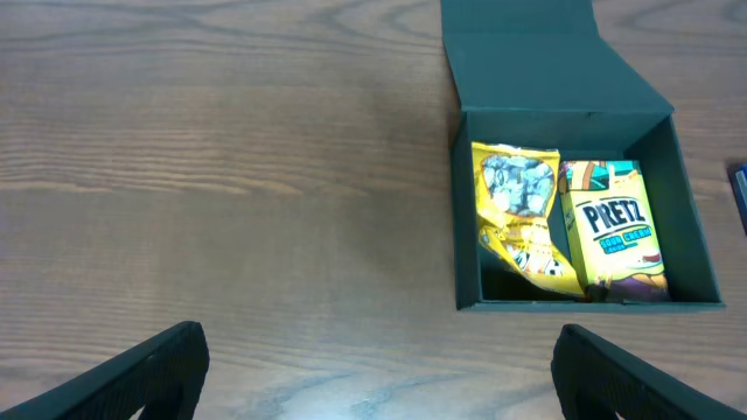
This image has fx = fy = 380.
If the end effector travels 18 cm straight along where it's pointed, does it stop short of the yellow candy bag @ (515, 170)? Return a boolean.
True

You're trying to reach the yellow candy bag @ (515, 170). Move left or right?
right

